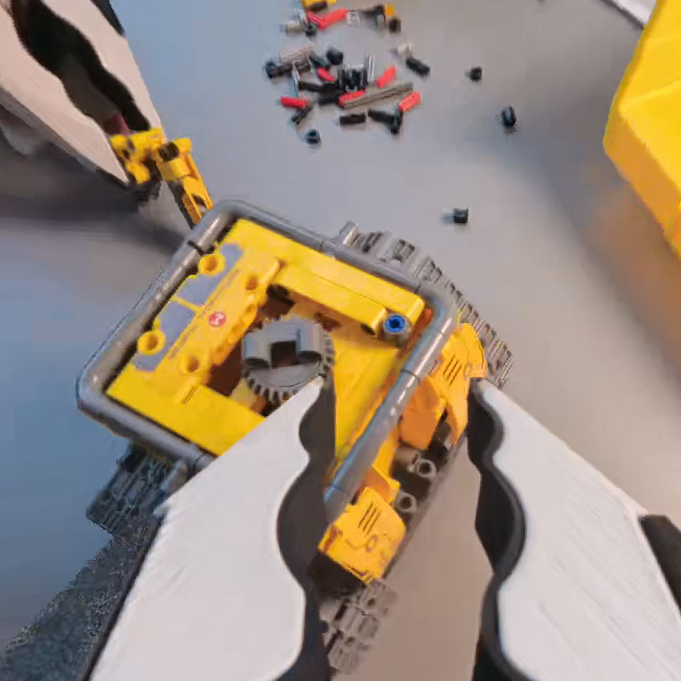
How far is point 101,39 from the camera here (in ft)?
1.164

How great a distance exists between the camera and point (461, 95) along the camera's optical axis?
15.59 inches

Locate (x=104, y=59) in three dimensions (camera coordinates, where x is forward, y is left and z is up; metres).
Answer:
(0.351, 0.114, 0.133)

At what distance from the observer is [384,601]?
0.759 feet

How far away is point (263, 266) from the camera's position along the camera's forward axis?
0.211 meters

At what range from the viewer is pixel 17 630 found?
0.913ft

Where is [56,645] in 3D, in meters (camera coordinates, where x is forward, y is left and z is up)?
(0.072, 0.034, -0.037)

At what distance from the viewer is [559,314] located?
0.311m

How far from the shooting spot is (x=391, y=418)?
17.8 cm

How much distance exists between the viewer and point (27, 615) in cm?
28.1

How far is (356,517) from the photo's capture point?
7.22 inches
